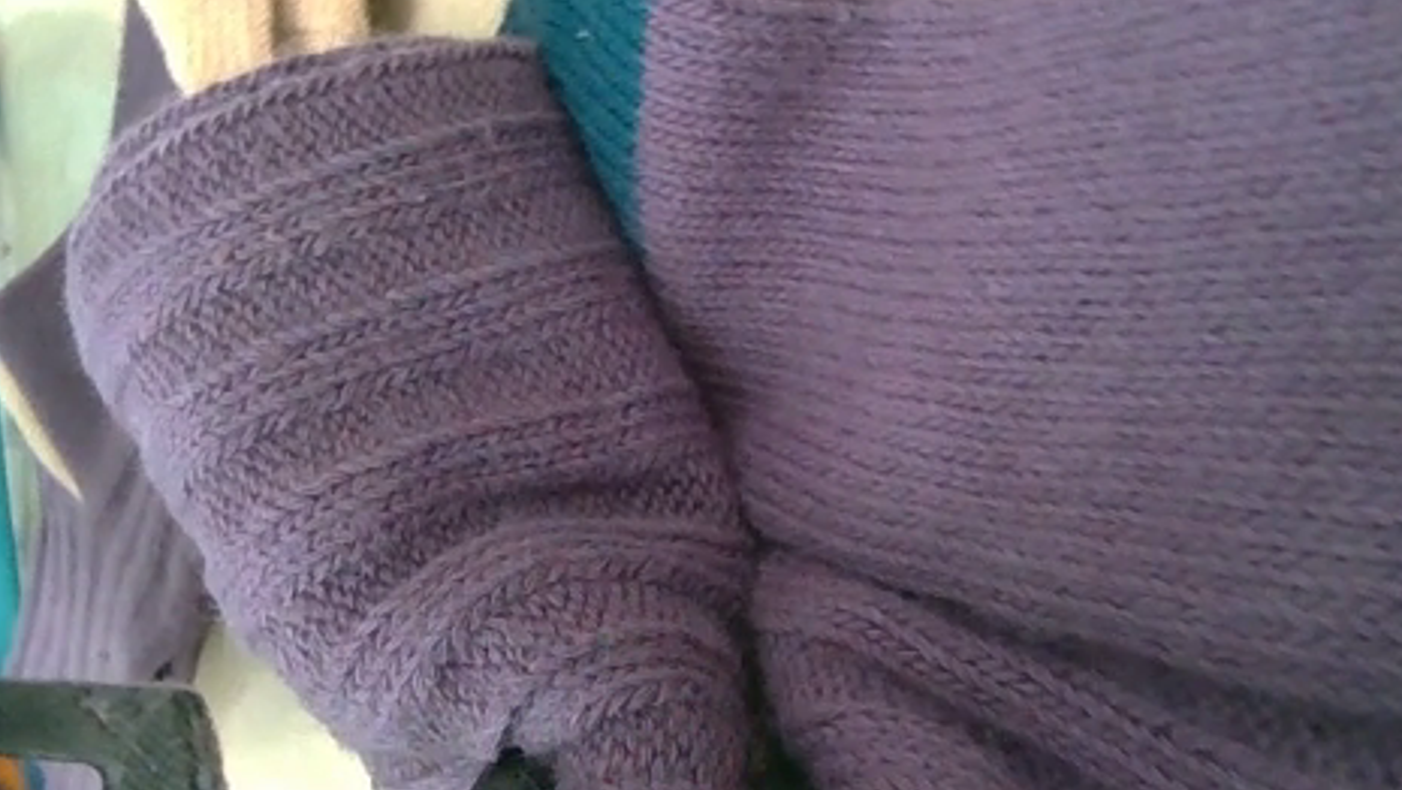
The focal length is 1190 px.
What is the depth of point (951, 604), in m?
0.087
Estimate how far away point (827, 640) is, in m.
0.090
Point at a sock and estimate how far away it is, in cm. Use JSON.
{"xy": [408, 405], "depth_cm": 9.4}
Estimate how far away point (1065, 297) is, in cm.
7.8
